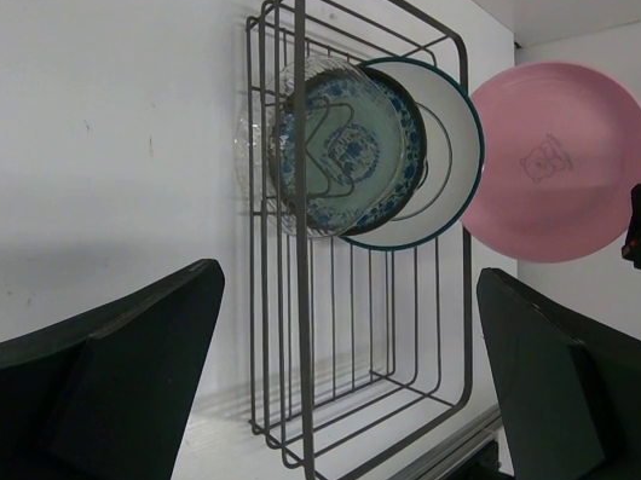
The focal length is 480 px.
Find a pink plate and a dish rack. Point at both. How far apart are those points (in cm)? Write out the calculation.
Pink plate: at (569, 137), depth: about 47.5 cm
Dish rack: at (362, 368), depth: about 55.1 cm
Gap across the image: about 32.9 cm
Depth gap = 55.1 - 47.5 = 7.6 cm
Distance = sqrt(gap across the image^2 + depth gap^2) = sqrt(32.9^2 + 7.6^2) = 33.8 cm
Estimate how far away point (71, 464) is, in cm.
7.7
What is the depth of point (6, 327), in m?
0.289
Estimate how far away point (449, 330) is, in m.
0.709
